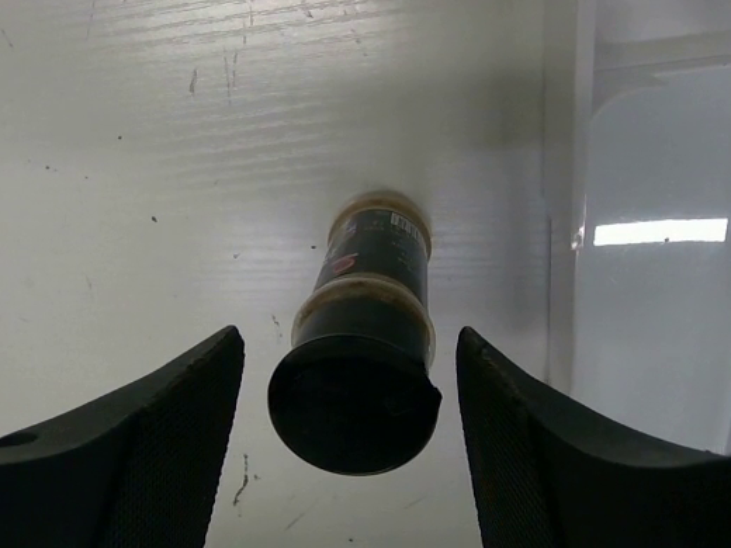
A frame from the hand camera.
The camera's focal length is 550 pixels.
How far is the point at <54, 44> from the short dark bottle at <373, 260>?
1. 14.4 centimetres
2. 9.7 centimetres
1
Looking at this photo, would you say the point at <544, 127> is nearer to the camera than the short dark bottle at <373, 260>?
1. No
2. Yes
1
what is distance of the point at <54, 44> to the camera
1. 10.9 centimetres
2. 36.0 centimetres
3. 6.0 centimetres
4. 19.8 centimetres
4
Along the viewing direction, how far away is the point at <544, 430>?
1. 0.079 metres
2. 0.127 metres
1
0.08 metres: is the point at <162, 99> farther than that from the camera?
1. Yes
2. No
1
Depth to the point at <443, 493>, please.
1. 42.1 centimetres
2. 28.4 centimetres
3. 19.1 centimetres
2
